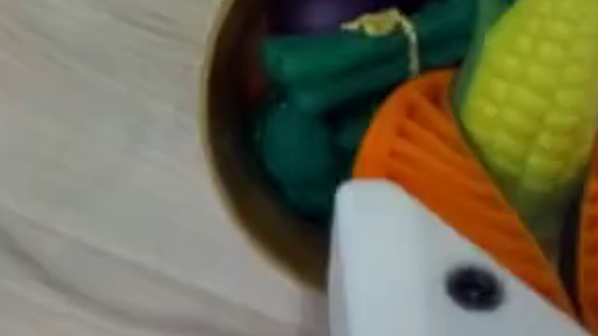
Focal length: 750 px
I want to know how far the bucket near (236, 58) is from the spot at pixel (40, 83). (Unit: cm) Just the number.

12.7

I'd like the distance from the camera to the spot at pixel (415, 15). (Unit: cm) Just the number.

27.1

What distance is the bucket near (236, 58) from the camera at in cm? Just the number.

27.5

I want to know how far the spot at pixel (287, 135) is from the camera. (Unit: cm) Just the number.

27.7

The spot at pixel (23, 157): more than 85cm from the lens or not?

no

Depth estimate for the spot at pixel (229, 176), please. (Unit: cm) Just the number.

26.2

